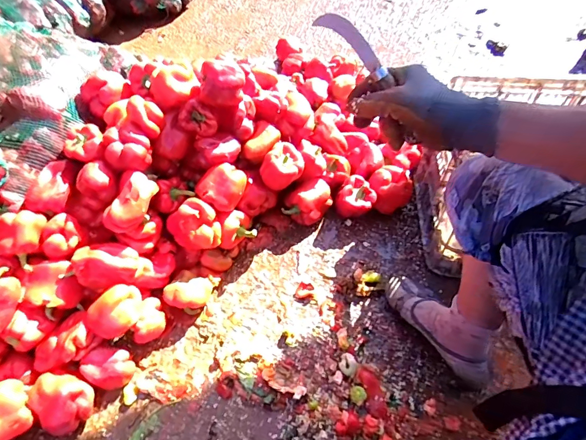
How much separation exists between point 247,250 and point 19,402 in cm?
51.8

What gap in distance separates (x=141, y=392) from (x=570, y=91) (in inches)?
42.87

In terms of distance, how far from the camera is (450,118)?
0.39 m

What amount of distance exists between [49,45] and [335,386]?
1.02 m

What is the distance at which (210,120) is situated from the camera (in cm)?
80.2

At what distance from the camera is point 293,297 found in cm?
86.2

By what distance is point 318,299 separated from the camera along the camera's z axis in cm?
85.4

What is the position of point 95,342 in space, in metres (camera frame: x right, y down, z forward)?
(-0.377, 0.233, 0.720)

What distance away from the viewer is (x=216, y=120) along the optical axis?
2.647 ft

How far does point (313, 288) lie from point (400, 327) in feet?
0.63

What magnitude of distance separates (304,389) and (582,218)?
51.7 cm

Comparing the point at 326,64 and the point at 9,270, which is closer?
the point at 9,270

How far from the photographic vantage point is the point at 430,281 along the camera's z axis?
899mm

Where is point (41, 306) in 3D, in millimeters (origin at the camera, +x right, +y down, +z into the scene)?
(-483, 166, 714)

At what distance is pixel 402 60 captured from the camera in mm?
1466

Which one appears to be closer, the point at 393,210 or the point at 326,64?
the point at 393,210

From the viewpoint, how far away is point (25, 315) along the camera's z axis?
0.70 metres

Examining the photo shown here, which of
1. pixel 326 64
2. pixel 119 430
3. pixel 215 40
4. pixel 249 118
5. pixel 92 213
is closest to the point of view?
pixel 119 430

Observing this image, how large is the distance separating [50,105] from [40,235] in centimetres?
28.2

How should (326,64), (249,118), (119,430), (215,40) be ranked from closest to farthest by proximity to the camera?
(119,430), (249,118), (326,64), (215,40)

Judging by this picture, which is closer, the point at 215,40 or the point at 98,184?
the point at 98,184

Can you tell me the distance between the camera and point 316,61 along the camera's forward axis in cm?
128.1

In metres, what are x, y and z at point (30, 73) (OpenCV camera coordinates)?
(-0.580, -0.323, 0.795)
